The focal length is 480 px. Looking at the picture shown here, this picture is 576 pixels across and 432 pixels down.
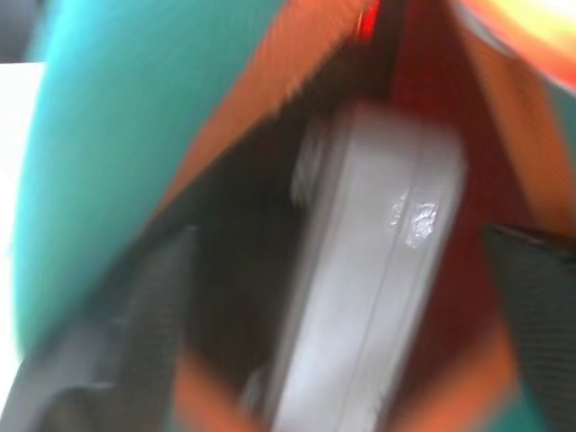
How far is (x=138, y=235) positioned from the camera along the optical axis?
0.079 m

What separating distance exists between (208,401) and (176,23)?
0.258 ft

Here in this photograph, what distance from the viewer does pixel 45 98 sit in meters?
0.065

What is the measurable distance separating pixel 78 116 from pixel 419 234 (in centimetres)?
6.8

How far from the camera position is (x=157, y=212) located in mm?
80

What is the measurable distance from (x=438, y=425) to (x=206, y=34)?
9.2 cm

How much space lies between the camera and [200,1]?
66 millimetres

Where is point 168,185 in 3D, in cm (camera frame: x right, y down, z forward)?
(-2.1, -0.5, 8.4)

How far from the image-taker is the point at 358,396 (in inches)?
4.18

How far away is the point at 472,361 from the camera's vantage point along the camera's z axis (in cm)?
10.1

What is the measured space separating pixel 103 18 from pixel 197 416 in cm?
8.2

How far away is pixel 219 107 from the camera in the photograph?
0.286 feet

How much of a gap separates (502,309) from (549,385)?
1.8 centimetres

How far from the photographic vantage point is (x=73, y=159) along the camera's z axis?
6.9cm

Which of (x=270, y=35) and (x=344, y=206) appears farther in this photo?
(x=344, y=206)

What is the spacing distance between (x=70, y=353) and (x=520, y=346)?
74 mm

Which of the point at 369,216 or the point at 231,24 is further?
the point at 369,216

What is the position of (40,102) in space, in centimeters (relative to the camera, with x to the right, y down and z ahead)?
(-3.4, -1.6, 6.5)

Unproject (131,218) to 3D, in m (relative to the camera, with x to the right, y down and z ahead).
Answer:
(-0.025, 0.000, 0.076)

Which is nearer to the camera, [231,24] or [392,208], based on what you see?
[231,24]

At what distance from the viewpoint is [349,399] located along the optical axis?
106 millimetres
